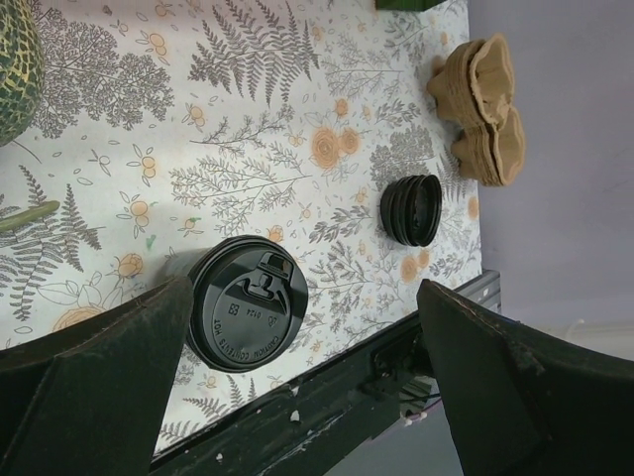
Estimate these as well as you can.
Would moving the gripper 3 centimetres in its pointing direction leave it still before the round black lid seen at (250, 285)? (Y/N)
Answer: Y
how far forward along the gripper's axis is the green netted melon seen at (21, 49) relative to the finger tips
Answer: approx. 0.09 metres
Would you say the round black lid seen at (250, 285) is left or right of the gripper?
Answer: left
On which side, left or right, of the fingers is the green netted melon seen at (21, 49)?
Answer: left
